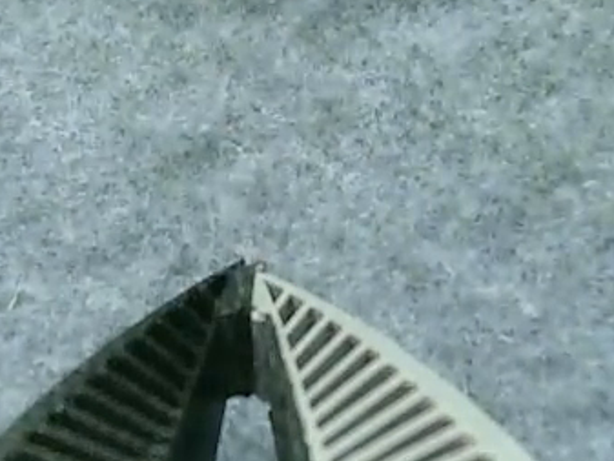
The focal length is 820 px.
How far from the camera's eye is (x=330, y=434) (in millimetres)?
93

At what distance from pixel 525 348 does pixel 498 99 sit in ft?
0.143

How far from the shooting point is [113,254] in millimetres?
150

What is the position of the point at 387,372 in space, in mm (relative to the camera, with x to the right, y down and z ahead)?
(10, 17, 102)

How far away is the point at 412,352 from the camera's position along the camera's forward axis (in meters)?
0.144

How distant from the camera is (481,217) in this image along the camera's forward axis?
14.4cm

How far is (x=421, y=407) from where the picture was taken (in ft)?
0.314

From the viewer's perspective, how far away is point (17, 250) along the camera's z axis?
5.98 inches

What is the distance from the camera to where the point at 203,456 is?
4.14 inches

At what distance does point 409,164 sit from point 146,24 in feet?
0.185

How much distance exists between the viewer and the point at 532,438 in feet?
0.459

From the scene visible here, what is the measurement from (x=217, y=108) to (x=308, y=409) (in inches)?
2.78

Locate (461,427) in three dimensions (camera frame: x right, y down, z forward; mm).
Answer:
(17, 21, 92)

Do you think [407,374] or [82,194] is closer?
[407,374]

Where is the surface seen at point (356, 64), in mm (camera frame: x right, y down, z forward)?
(9, -30, 149)

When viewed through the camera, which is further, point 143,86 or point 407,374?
point 143,86

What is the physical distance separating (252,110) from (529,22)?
5.3 centimetres

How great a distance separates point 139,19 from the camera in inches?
6.07

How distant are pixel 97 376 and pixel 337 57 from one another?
75mm

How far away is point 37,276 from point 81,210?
0.047 ft

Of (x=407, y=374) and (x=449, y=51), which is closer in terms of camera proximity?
(x=407, y=374)
